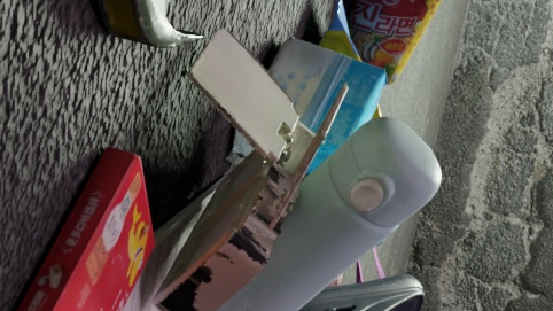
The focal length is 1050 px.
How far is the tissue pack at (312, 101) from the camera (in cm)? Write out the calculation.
Endpoints: (350, 58), (308, 172)
Actual span ≈ 9.6 cm
Span in the image = √((350 − 308)² + (172 − 58)²) = 121 px
Distance from the camera = focal length × actual span ÷ span in the image = 1050 × 9.6 ÷ 121 = 83.3 cm
